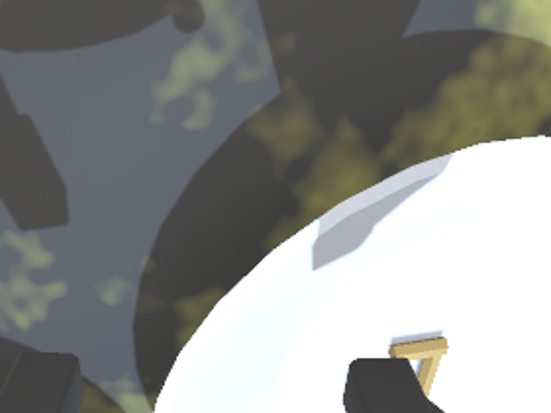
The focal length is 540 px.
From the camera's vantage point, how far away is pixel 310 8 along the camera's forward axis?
9.4 centimetres

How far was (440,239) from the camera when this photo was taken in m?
0.120

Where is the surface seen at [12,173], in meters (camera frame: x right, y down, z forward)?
(-0.051, -0.007, 0.096)

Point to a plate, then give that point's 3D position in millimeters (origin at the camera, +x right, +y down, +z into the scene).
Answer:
(404, 265), at (30, 13, 122)

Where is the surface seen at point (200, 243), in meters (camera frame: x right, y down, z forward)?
(-0.016, 0.008, 0.112)

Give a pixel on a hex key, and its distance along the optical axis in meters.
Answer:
[426,351], 0.132 meters

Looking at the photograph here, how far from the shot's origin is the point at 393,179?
0.086 meters

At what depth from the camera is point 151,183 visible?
104 millimetres

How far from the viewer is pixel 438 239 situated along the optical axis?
4.71 inches

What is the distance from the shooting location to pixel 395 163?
113 mm

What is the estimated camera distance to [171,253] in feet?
0.367

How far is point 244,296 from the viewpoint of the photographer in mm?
91
